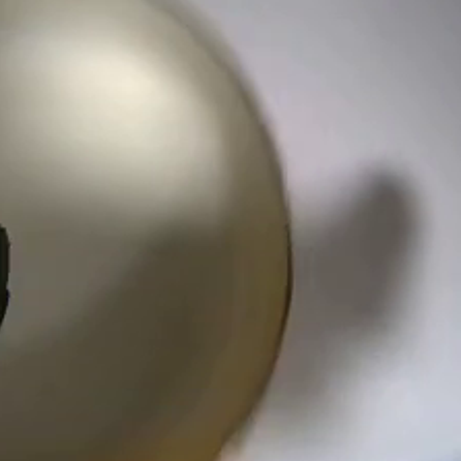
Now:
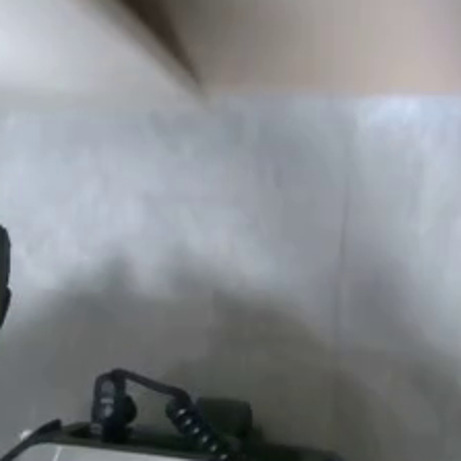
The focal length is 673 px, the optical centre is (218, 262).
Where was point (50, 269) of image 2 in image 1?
out of view
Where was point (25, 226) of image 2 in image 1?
out of view
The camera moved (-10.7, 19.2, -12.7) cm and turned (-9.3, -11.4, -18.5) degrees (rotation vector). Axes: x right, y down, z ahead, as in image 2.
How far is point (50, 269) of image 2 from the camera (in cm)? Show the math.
In image 1: out of view, so can't triangulate
Estimated depth ~ 79.4 cm
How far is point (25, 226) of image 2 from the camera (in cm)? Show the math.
In image 1: out of view, so can't triangulate
Estimated depth ~ 79.8 cm
